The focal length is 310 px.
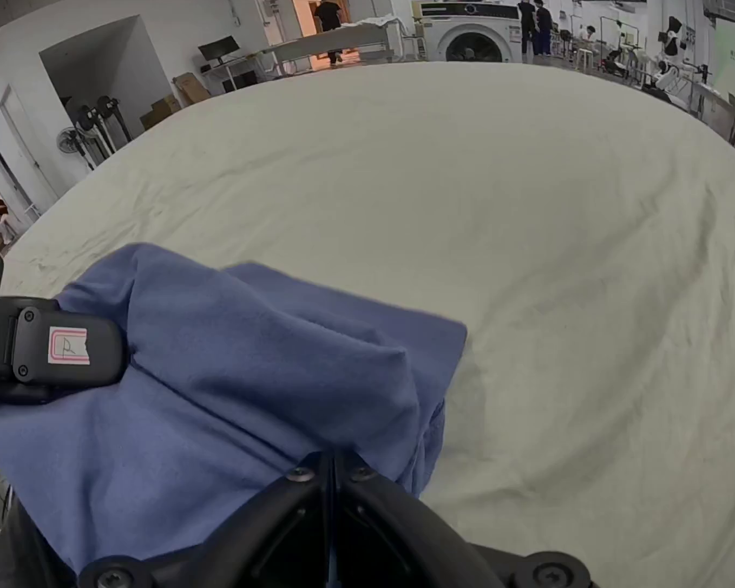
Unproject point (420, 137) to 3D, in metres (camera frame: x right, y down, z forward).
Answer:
(0.058, -0.164, 0.296)

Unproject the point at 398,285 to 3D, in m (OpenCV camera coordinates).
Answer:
(0.017, -0.005, 0.166)

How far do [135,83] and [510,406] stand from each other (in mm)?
6660

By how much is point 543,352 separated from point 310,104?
0.541 metres

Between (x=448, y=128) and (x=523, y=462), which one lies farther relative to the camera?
(x=448, y=128)

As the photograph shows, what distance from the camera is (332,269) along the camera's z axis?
0.180m

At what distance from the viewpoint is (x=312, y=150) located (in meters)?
0.313

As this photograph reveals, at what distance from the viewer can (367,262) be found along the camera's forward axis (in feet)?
0.591

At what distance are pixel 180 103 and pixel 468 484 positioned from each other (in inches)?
240.88

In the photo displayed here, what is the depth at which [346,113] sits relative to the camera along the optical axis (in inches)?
15.75

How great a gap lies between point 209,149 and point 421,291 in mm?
440

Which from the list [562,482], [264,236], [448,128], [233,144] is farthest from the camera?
[233,144]

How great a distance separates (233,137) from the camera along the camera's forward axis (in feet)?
1.399

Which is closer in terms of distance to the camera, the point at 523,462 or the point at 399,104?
the point at 523,462

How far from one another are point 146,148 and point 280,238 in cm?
75.3

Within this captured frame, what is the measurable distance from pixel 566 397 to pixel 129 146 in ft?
4.080

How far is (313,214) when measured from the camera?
223 mm

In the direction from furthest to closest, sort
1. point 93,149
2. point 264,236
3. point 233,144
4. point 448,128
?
point 93,149 > point 233,144 > point 448,128 > point 264,236

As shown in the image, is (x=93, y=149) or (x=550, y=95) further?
(x=93, y=149)

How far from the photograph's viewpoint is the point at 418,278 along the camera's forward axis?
167 mm

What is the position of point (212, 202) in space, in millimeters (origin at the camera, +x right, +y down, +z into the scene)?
(-151, -94, 273)

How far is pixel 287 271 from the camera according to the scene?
0.185 m

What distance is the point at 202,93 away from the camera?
4.241 meters
